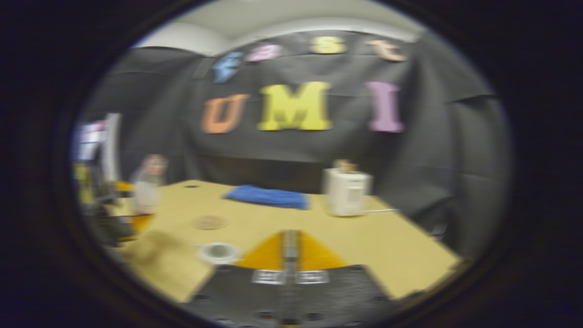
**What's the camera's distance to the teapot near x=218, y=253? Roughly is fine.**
about 0.19m

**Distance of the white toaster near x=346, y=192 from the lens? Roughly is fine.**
about 0.46m

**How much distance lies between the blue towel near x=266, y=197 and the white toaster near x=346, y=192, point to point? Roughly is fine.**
about 0.33m

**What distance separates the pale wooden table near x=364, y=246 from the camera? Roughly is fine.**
about 0.28m

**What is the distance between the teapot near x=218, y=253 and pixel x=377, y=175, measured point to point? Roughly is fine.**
about 0.72m

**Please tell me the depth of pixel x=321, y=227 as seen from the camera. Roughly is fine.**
about 0.40m

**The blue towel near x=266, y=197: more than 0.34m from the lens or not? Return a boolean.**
true

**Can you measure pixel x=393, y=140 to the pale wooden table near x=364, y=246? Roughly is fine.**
about 0.55m

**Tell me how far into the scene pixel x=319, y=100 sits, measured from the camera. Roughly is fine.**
about 0.66m

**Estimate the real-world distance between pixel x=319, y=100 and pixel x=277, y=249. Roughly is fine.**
about 0.74m

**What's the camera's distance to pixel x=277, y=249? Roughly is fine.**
about 0.10m

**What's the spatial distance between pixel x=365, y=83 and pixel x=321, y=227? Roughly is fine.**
about 0.78m

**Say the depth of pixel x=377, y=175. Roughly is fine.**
about 0.63m

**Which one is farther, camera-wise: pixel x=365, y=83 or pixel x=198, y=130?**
pixel x=198, y=130

